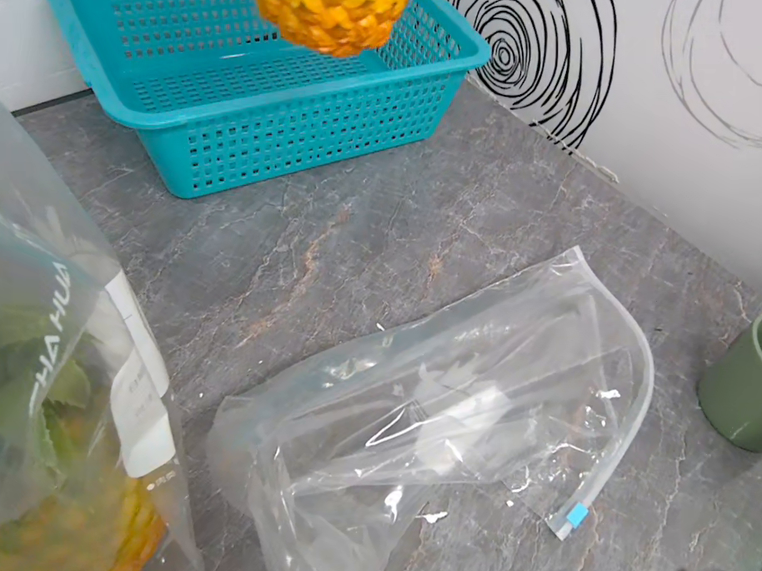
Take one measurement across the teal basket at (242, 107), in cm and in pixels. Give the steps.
Real size ≈ 35.4 cm
Edge pixels: (83, 76), (488, 50)
Size in pixels = sqrt((488 - 83)^2 + (76 - 50)^2) = 406 px
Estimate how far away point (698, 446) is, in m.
0.456
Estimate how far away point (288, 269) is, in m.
0.480
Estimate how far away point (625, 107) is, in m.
0.656
